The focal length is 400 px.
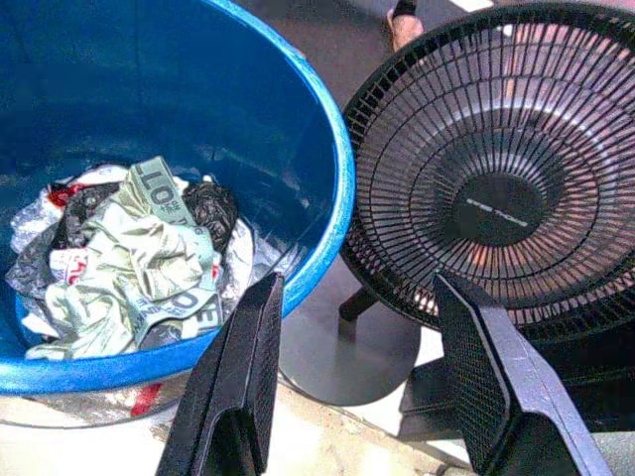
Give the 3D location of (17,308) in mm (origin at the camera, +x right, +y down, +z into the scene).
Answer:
(-272, 69, 366)

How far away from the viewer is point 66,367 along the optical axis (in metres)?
0.14

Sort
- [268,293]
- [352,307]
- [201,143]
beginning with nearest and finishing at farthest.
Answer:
[268,293], [201,143], [352,307]

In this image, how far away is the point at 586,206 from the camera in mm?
334

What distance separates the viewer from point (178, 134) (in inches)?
16.02

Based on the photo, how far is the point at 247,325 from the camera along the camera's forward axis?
3.38 inches

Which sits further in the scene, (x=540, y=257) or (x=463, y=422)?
(x=540, y=257)

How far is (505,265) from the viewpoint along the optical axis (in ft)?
1.25

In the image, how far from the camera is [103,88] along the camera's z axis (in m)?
0.35

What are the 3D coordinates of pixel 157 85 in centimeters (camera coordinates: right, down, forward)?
(-14.0, -13.0, 35.4)

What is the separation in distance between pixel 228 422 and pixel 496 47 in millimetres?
310

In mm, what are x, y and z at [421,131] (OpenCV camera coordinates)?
(90, -88, 347)

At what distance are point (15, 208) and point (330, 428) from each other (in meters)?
0.59

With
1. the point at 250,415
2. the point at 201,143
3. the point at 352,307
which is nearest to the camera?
the point at 250,415

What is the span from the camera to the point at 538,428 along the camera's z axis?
0.220ft

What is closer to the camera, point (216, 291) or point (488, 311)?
point (488, 311)

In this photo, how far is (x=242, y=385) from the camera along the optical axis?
2.86 inches

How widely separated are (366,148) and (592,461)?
327 mm

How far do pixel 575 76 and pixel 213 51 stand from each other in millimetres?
267

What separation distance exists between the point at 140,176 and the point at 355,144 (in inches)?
8.48

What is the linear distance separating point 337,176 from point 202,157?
210mm

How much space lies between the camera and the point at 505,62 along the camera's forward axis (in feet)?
0.96
